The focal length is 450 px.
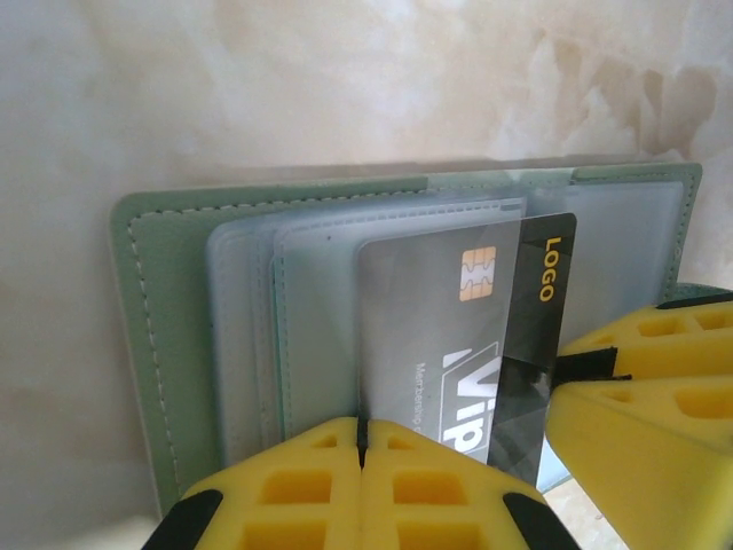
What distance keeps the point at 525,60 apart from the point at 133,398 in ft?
0.340

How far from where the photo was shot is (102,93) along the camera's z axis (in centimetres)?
6.3

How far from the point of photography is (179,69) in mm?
67

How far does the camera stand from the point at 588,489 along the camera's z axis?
9.8 centimetres

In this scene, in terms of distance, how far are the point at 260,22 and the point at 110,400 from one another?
0.066 meters

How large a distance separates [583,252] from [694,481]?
0.061m

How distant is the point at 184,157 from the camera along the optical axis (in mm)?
71

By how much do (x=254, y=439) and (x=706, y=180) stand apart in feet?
0.538

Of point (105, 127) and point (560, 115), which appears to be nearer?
point (105, 127)

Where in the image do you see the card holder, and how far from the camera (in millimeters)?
[172, 344], 74 millimeters

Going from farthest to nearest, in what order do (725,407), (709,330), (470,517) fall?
(709,330)
(725,407)
(470,517)

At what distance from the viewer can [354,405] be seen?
92mm

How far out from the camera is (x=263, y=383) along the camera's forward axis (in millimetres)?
81

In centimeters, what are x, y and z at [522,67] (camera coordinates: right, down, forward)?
(3.6, -4.6, 9.8)

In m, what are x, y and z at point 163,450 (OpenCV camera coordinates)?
(-0.035, 0.031, 0.080)

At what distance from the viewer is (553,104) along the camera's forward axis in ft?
0.348

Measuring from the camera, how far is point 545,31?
0.322 feet

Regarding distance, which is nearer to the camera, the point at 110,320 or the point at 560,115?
the point at 110,320
